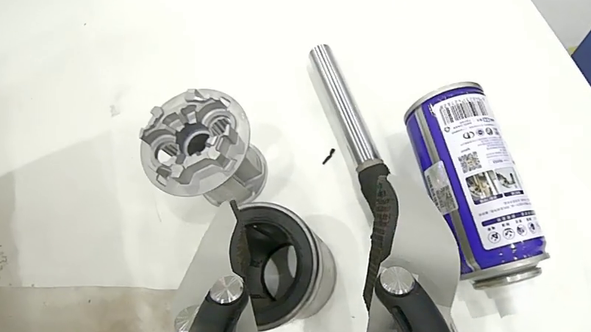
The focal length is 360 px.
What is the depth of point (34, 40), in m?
0.28
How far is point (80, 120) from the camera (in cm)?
25.4
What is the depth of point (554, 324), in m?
0.18
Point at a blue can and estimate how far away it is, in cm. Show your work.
Position in the image: (472, 178)
Opposite edges: (437, 89), (512, 281)
Size in pixels = sqrt((512 - 437)^2 + (281 - 89)^2) = 206 px
Physical size ≈ 9.6 cm
Depth = focal length * physical size / size in pixels = 360 * 9.6 / 206 = 16.8 cm
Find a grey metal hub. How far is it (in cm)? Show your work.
Position in the image: (178, 165)
Opposite edges: (147, 175), (249, 132)
Size in pixels = sqrt((249 - 147)^2 + (175 - 132)^2) = 111 px
Physical size ≈ 5.3 cm
Depth = focal length * physical size / size in pixels = 360 * 5.3 / 111 = 17.2 cm
